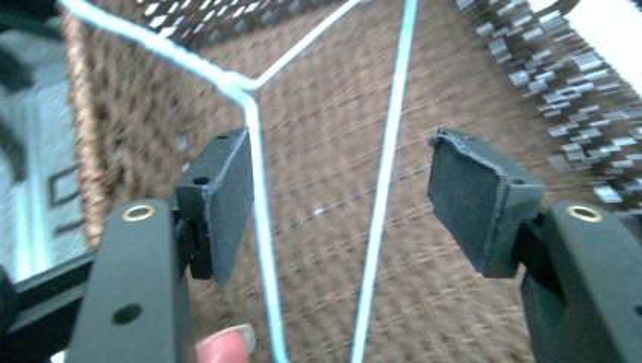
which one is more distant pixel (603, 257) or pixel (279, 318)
Pixel (279, 318).

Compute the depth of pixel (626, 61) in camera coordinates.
176 millimeters.

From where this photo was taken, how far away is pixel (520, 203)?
79 millimeters.

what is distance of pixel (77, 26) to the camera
141 millimeters.

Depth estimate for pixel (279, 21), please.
278 millimeters.

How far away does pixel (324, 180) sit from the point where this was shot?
225 millimeters.

